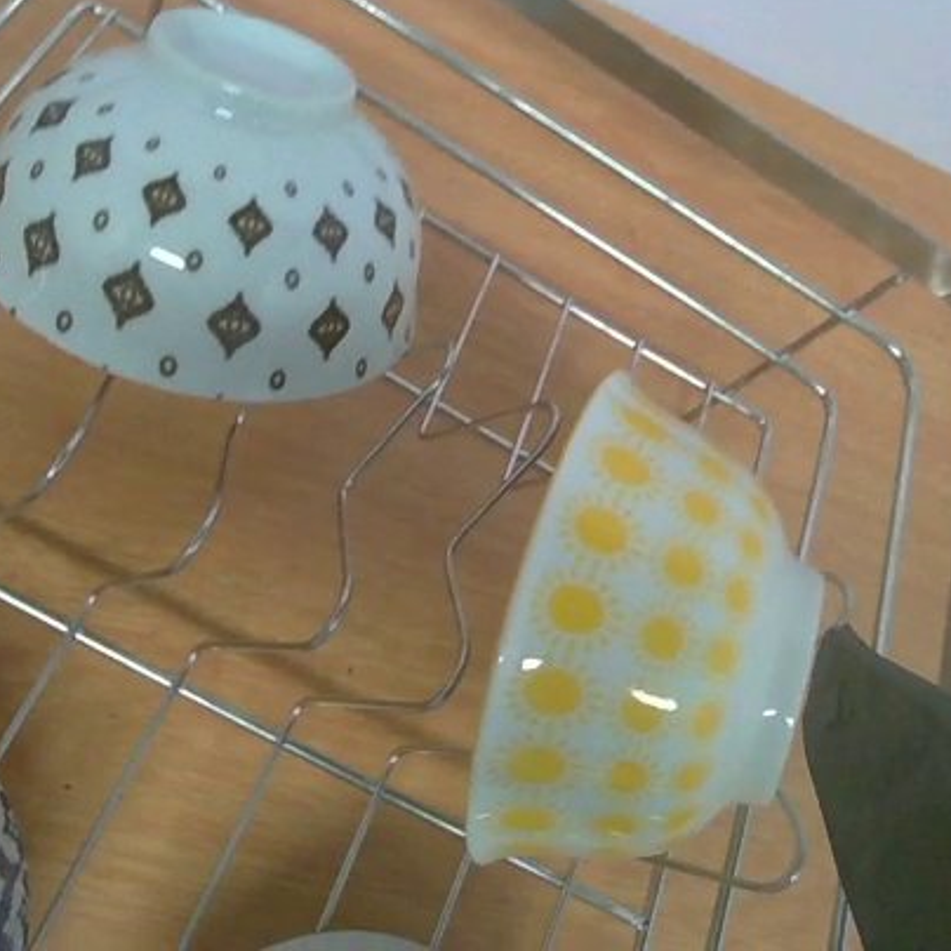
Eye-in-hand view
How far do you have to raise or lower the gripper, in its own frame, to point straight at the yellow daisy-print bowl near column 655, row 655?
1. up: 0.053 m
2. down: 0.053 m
2
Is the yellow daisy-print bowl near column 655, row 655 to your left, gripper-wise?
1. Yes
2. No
2
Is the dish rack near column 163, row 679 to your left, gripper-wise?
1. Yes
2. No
1
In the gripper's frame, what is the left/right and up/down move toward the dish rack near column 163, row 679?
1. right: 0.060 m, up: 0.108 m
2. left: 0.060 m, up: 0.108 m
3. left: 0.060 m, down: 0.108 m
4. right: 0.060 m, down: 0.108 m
3
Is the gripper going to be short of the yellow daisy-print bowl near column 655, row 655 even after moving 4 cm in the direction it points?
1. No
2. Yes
2
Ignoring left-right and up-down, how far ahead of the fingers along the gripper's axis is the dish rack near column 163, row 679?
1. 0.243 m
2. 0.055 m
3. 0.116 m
3
